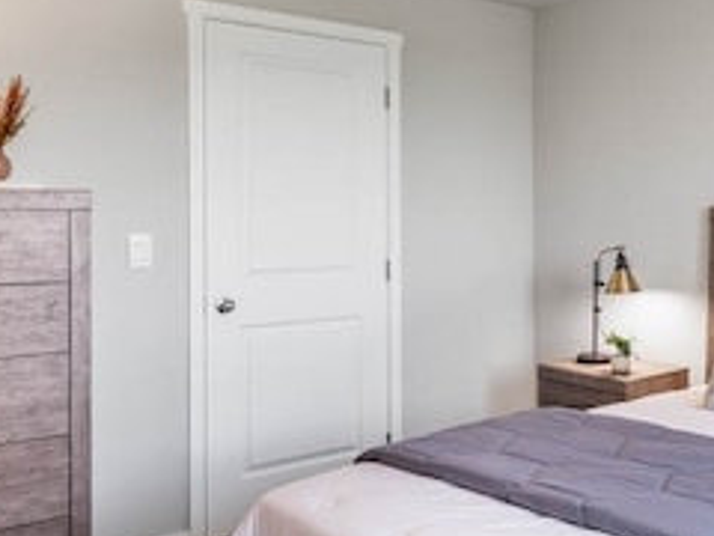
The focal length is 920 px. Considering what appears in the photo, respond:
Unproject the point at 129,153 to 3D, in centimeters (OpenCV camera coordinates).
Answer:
(-81, -42, 377)

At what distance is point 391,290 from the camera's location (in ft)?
14.3

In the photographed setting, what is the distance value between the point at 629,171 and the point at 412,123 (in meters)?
1.04

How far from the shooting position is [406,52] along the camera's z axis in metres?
4.36

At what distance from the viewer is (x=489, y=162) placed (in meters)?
4.61

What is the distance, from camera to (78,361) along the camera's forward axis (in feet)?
10.4

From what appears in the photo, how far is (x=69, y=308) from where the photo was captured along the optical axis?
3.16 m

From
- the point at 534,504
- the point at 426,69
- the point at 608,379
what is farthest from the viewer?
the point at 426,69

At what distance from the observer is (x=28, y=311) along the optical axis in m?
3.12

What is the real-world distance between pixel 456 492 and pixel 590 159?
8.26 ft

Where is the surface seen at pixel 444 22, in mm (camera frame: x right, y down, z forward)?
(434, -1169, 4467)

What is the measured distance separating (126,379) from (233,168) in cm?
92

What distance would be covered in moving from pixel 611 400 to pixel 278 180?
1668mm

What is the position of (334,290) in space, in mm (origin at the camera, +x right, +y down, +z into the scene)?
(-75, 101, 4211)

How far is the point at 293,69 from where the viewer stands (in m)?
4.08

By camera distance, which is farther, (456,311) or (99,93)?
(456,311)

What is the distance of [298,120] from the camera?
13.4 ft

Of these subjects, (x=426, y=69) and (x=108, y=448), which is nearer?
(x=108, y=448)

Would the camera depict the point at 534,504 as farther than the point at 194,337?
No

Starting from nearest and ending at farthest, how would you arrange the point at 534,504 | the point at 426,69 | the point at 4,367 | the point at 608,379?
the point at 534,504 → the point at 4,367 → the point at 608,379 → the point at 426,69

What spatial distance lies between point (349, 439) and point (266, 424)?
42 centimetres

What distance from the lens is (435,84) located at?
445 cm

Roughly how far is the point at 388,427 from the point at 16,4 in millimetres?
2227
